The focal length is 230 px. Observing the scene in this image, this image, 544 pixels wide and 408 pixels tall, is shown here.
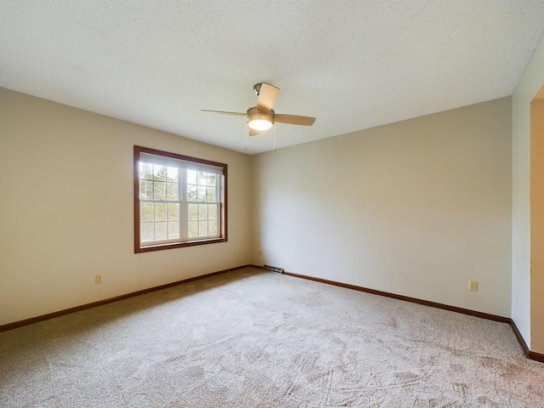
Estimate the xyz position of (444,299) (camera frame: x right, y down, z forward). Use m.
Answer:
(2.17, 1.20, 2.95)

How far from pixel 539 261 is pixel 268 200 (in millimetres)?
3782

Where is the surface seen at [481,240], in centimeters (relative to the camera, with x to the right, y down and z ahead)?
(244, 43, 274)

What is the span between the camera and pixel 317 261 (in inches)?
162

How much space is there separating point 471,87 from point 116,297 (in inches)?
192

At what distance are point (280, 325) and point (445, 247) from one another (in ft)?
7.45

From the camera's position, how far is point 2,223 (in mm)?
2387

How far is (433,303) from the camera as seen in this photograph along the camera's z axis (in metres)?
3.01

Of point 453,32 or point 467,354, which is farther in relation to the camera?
point 467,354

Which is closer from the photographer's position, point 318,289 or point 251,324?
point 251,324

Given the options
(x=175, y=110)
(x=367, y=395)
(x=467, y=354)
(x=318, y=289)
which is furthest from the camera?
(x=318, y=289)

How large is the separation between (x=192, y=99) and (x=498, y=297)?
4.09m

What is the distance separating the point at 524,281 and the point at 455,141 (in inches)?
65.1

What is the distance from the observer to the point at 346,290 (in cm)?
365

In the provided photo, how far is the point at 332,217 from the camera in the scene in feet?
12.9

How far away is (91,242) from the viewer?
298 cm

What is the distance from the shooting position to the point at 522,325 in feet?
7.15

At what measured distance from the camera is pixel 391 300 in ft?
10.6

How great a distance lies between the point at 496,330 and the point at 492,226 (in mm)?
1092

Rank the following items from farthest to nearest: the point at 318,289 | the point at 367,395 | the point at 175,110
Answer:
the point at 318,289
the point at 175,110
the point at 367,395

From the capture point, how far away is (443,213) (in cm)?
297

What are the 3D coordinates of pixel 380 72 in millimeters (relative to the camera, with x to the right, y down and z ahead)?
(984, -1192, 2131)
